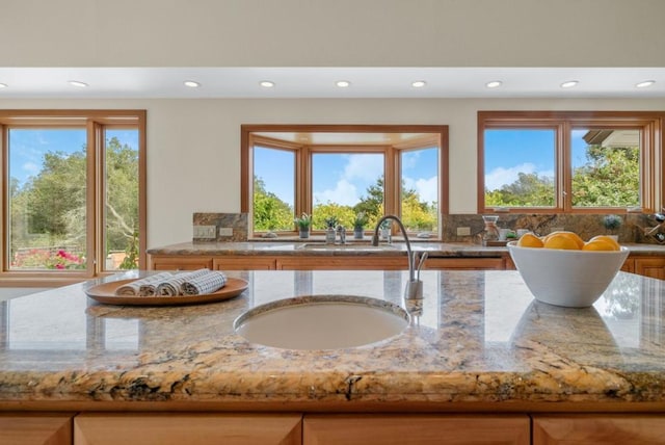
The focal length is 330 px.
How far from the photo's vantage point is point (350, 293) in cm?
103

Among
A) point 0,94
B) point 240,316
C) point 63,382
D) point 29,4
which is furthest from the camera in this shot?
point 0,94

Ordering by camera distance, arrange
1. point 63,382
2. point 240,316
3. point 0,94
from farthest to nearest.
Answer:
point 0,94
point 240,316
point 63,382

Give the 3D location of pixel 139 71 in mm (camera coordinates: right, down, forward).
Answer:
(-1386, -1087, 2363)

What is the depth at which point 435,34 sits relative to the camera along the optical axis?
2.28m

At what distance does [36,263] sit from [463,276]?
3.80m

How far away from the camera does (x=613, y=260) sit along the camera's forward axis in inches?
29.5

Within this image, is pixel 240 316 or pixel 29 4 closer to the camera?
pixel 240 316

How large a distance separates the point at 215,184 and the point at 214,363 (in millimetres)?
2740

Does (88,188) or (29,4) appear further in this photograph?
(88,188)

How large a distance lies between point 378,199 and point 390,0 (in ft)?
5.49

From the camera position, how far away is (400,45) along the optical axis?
2.28 m

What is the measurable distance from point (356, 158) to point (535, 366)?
9.76 ft

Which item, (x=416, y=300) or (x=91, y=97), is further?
(x=91, y=97)

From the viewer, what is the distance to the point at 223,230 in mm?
3057

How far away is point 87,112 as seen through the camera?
118 inches

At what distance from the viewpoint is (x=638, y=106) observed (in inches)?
116

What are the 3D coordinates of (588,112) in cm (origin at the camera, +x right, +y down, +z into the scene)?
(231, -99, 296)

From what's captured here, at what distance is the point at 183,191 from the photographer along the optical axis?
305cm

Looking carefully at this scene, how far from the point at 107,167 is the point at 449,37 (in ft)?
10.4

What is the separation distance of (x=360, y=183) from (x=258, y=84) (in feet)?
4.35

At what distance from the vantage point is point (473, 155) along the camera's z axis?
300 centimetres

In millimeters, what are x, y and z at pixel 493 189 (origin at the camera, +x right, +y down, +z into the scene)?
(1515, -309, 3102)
